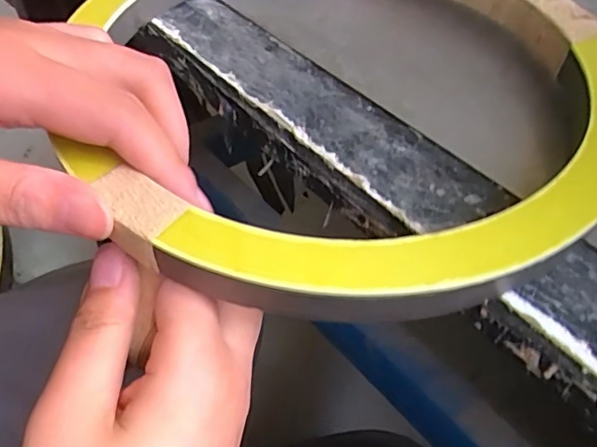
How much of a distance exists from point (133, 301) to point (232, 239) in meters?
0.043

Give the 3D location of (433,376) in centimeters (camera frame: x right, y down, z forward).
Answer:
(8.6, 9.9, 35.4)

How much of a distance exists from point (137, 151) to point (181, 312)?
0.172 feet

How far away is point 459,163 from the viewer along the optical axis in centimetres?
21.1

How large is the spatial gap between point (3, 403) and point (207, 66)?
0.250m

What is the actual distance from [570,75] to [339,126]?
10.2 cm

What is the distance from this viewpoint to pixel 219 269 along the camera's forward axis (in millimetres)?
152

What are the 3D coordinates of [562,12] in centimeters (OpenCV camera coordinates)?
(11.5, -9.2, 24.9)

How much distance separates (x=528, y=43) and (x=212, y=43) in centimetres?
14.4

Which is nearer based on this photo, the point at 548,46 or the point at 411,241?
the point at 411,241

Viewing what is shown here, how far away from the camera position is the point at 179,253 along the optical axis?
15.5cm

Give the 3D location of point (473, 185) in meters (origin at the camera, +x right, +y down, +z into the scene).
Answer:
(0.064, -0.014, 0.203)

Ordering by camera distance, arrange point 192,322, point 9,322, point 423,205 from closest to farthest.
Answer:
point 192,322 < point 423,205 < point 9,322

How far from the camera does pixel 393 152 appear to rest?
0.212 metres

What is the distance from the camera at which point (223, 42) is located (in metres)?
0.255

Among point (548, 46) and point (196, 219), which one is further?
point (548, 46)

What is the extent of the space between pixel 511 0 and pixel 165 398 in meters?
0.230

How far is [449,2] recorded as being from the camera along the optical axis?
28.2 centimetres

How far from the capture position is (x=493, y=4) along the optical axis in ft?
0.876

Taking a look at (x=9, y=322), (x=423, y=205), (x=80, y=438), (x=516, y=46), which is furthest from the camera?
(x=9, y=322)

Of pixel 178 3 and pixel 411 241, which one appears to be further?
pixel 178 3

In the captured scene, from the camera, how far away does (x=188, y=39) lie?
0.828ft

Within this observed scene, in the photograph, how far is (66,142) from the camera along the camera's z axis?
17.3 cm
